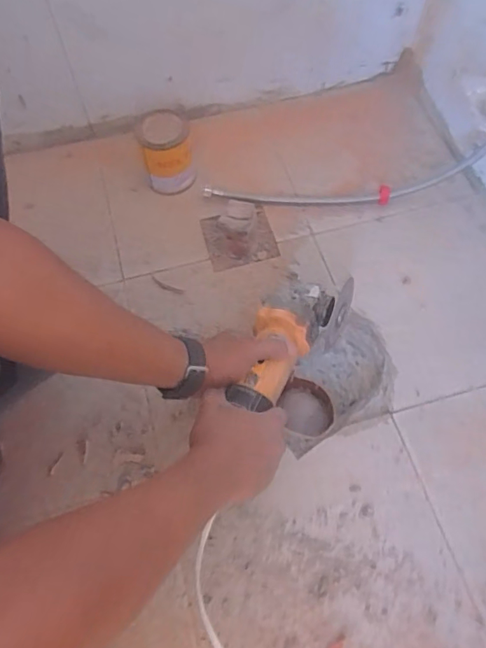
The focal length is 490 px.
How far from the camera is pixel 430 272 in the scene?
2.415ft

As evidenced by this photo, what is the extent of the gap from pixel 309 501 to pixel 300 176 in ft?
1.72

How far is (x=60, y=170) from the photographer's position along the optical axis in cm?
84.2

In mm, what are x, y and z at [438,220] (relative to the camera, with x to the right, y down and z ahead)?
(306, -162, 768)

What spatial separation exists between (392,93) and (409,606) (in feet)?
2.69

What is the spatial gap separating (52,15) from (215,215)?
1.170 feet

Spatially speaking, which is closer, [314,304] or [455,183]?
[314,304]

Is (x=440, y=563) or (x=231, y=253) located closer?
(x=440, y=563)

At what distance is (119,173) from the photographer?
827 millimetres

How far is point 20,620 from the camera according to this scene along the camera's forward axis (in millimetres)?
256

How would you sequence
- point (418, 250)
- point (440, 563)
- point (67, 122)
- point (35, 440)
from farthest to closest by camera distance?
point (67, 122) > point (418, 250) > point (35, 440) > point (440, 563)

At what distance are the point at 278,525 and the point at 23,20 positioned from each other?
757mm

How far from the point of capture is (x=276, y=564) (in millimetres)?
557

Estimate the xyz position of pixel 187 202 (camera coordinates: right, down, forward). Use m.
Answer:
(-0.091, -0.200, 0.805)

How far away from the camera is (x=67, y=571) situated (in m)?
0.29

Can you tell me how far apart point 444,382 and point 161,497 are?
43.8 centimetres

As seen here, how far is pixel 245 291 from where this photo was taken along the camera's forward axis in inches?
28.19

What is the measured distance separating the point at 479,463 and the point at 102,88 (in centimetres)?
78.7

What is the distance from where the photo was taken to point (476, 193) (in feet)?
2.54

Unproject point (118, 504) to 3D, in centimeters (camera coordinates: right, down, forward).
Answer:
(-9.1, 13.1, 35.7)

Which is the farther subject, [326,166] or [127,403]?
[326,166]

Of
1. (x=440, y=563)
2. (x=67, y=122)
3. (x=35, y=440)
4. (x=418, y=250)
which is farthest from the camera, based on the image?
(x=67, y=122)

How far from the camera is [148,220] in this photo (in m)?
0.79
